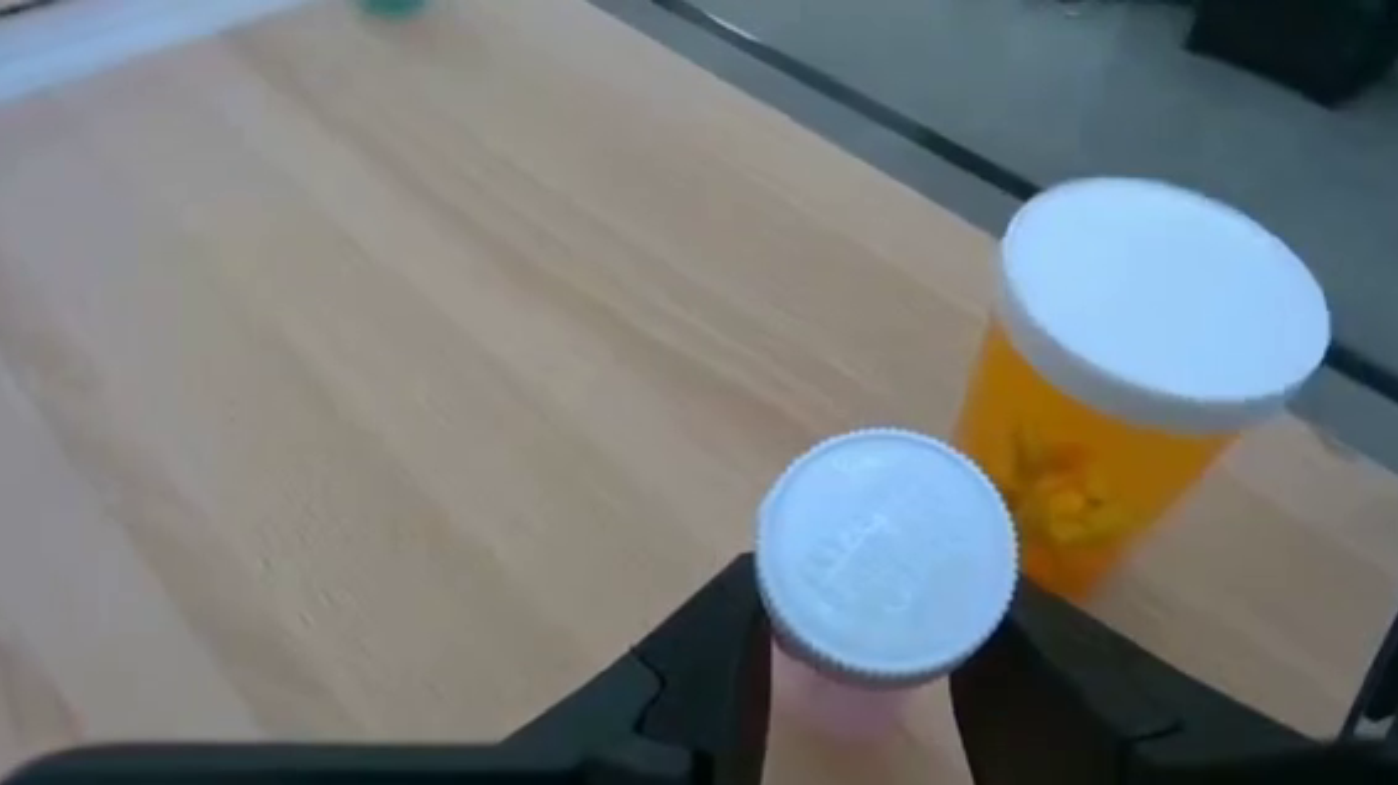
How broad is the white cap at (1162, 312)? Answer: Around 0.042 m across.
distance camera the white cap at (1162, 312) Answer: That's 0.105 m.
